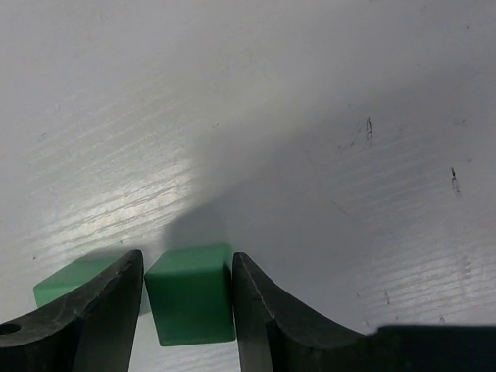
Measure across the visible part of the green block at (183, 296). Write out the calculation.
Actual span ≈ 3.0 cm
Endpoints: (150, 299), (231, 292)
Apparent span = √((231 - 150)² + (299 - 292)²) = 81 px
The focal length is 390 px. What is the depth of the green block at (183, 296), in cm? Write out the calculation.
Distance = focal length · actual span / apparent span = 390 · 3.0 / 81 = 14.4 cm
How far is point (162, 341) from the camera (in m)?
0.146
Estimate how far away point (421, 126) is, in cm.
14.0
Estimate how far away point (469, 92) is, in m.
0.135
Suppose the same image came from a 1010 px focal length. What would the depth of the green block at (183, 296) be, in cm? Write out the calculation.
Distance = focal length · actual span / apparent span = 1010 · 3.0 / 81 = 37.4 cm
